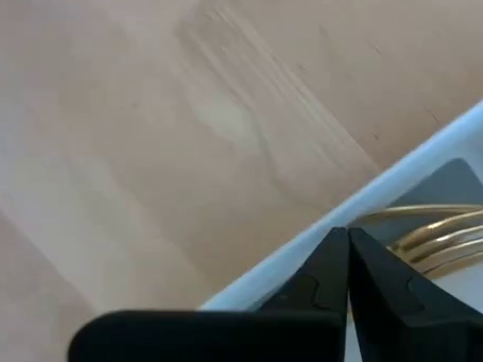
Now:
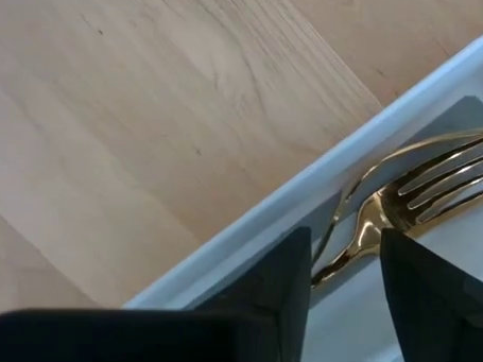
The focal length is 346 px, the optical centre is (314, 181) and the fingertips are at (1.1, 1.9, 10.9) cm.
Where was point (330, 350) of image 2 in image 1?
out of view
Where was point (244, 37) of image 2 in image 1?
[258, 107]
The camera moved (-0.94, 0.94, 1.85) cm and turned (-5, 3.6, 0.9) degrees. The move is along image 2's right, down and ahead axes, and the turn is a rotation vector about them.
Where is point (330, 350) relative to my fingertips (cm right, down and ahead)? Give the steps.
Match in image 1: out of view, so can't triangulate
Depth ≈ 13.7 cm
Right of the camera = (x - centre x) * depth / focal length = (330 - 314) * 13.7 / 346 = 0.6 cm
Down from the camera = (y - centre y) * depth / focal length = (350 - 181) * 13.7 / 346 = 6.7 cm
Offset = (right, down, depth) - fingertips = (0.6, 6.7, 13.7) - (1.1, 1.9, 10.9) = (-0.5, 4.8, 2.8) cm
Is that point where the fingertips would close? no
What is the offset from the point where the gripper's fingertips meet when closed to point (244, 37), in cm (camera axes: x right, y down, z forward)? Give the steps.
Match in image 1: (258, 107)
Lens distortion: small
With the camera's turn undone = (258, 107) rotated by (5, -3.6, -0.9) degrees = (232, 75)
Shift in y = 75 - 37 = 38 px
Pixels from centre = 75 - 181 = -106 px
Depth = (focal length * move down - pixels from centre * move ahead) / shift = (346 * 0.94 - (-106) * 1.85) / 38 = (325.24 - (-196.1)) / 38 = 521.34 / 38 = 13.7 cm
Right of the camera = (x - centre x) * depth / focal length = (244 - 314) * 13.7 / 346 = -2.8 cm
Down from the camera = (y - centre y) * depth / focal length = (37 - 181) * 13.7 / 346 = -5.7 cm
Offset = (right, down, depth) - fingertips = (-2.8, -5.7, 13.7) - (1.1, 1.9, 10.9) = (-3.9, -7.6, 2.8) cm
Is that point where the fingertips would close? no
